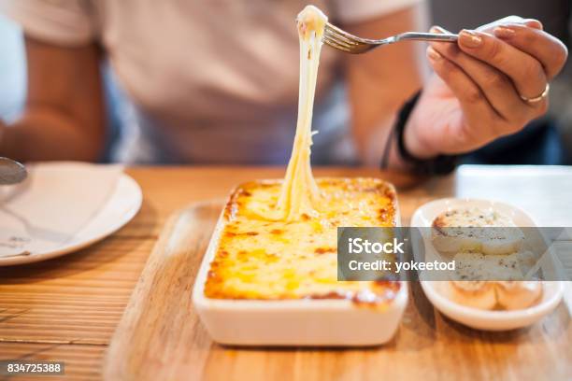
[INFO] the white rectangular baking dish at (293, 316) ↔ the metal fork at (371, 44) distance (cm): 18.3
[INFO] distance between the small white bowl at (479, 314) and the spot at pixel (11, 323) (cm): 28.0
[INFO] viewer distance to the metal fork at (371, 44) (cm): 50.8
[INFO] line length the spot at pixel (568, 326) to the spot at pixel (335, 318) (cm): 13.8
[INFO] camera-to-white rectangular baking dish at (293, 316) distance (cm): 43.9
[INFO] the small white bowl at (479, 314) depth (cm): 44.1
